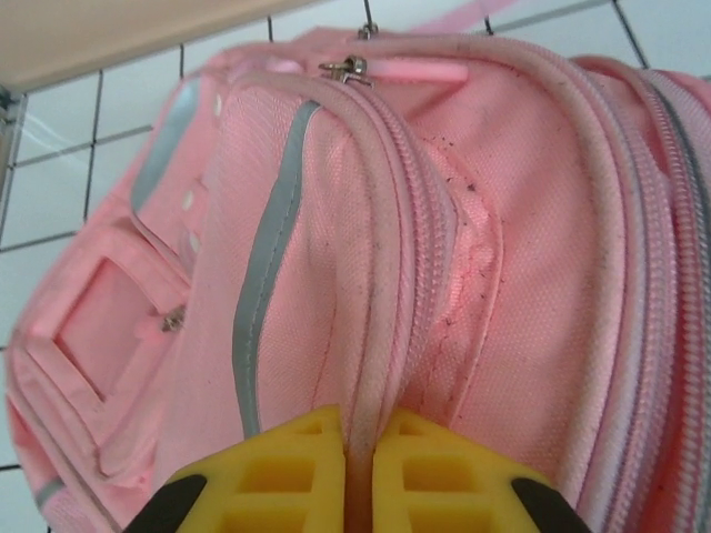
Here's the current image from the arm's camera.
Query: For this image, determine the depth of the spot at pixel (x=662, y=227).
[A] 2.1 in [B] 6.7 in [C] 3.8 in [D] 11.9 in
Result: [C]
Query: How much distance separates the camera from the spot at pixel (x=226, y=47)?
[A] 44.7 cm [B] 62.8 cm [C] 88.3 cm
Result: [A]
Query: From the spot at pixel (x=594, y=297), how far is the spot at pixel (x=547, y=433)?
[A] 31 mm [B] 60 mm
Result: [A]
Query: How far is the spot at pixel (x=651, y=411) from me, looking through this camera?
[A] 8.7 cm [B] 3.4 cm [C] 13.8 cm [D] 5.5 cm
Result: [A]
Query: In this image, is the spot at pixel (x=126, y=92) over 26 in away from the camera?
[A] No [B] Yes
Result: [A]
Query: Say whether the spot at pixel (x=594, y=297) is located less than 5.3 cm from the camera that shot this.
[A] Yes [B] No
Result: [B]
